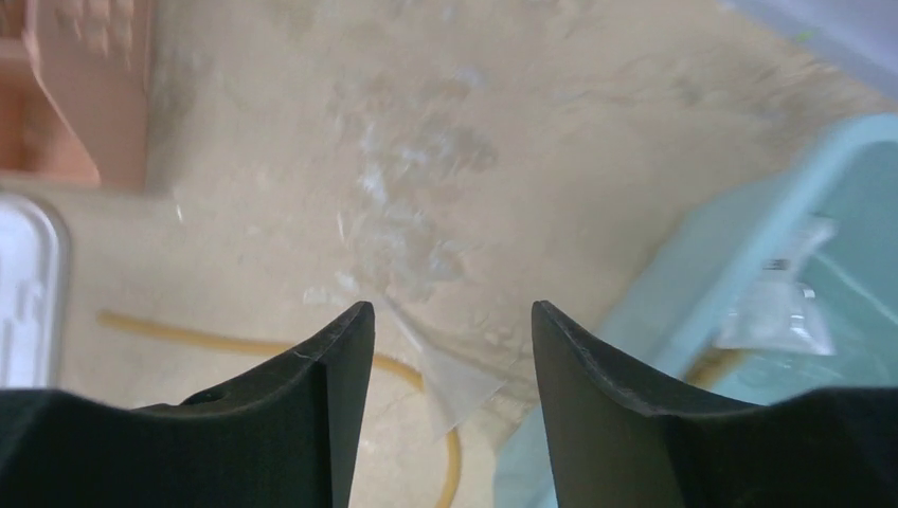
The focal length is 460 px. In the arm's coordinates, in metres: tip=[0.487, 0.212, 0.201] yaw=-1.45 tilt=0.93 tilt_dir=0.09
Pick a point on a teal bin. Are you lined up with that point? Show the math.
Teal bin: at (678, 286)
Where the gripper would land if it went straight down: (446, 291)
Error right in the image: about 0.131 m
Error up in the image: about 0.005 m
Image right, in the arm's axes = (cos(yaw), sin(yaw)) = (cos(-1.45), sin(-1.45)) = (0.121, -0.993)
Image up, in the arm's axes = (-sin(yaw), cos(yaw)) = (0.993, 0.121)
Move = error right * image right + error up * image up = 0.131 * (0.121, -0.993) + 0.005 * (0.993, 0.121) = (0.021, -0.129) m
New position = tip + move = (0.487, 0.212) + (0.021, -0.129) = (0.508, 0.083) m
Distance to move = sqrt(0.021^2 + (-0.129)^2) = 0.131 m
Lined up (within 0.02 m)? 0.131 >= 0.02, so no
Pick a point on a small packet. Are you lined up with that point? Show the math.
Small packet: at (778, 307)
Where the gripper would land if it went straight down: (446, 291)
Error right in the image: about 0.189 m
Error up in the image: about -0.007 m
Image right, in the arm's axes = (cos(yaw), sin(yaw)) = (cos(-1.45), sin(-1.45)) = (0.121, -0.993)
Image up, in the arm's axes = (-sin(yaw), cos(yaw)) = (0.993, 0.121)
Move = error right * image right + error up * image up = 0.189 * (0.121, -0.993) + (-0.007) * (0.993, 0.121) = (0.016, -0.189) m
New position = tip + move = (0.487, 0.212) + (0.016, -0.189) = (0.503, 0.023) m
Distance to move = sqrt(0.016^2 + (-0.189)^2) = 0.190 m
Lined up (within 0.02 m)? 0.190 >= 0.02, so no
